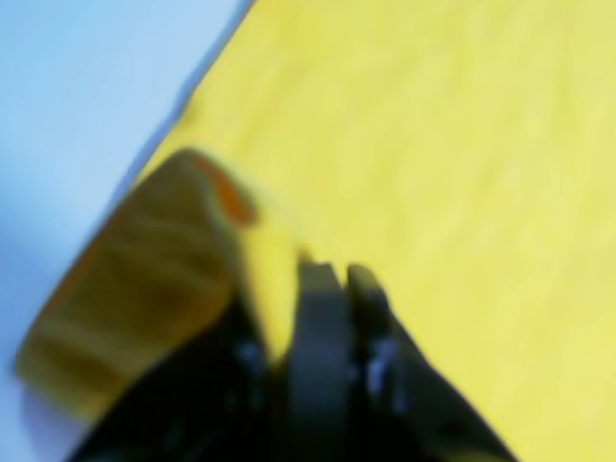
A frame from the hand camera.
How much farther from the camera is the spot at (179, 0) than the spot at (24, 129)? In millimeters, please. Roughly 43 millimetres.
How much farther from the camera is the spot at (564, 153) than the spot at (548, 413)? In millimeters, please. Roughly 52 millimetres.
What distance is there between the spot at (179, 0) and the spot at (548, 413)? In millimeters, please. Roughly 186 millimetres.
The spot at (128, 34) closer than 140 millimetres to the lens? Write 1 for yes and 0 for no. 0
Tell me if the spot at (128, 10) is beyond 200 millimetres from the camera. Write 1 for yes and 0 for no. 1
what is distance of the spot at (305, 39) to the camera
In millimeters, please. Roughly 285 millimetres.
